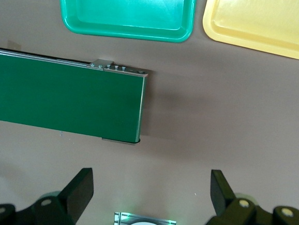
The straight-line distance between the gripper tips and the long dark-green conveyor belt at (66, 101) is 12.3 inches.
